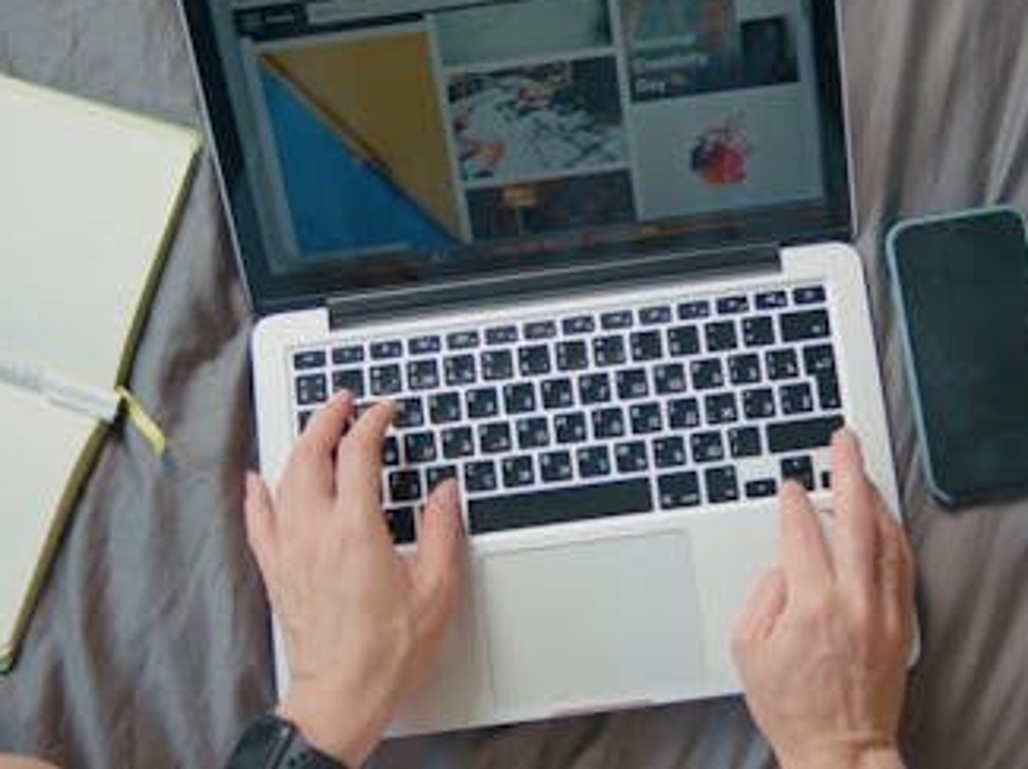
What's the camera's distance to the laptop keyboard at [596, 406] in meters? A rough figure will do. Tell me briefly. The laptop keyboard at [596, 406] sits about 1.09 m away.
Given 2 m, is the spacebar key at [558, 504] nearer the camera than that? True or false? True
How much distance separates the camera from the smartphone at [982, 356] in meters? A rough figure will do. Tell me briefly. I'd estimate 1.10 m.
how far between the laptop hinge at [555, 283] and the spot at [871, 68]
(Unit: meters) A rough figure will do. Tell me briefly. They're about 0.21 m apart.
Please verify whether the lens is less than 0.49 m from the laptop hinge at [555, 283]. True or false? False
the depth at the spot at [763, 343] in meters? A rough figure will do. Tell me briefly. Around 1.09 m.
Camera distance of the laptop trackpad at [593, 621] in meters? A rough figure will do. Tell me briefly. It's roughly 1.07 m from the lens.
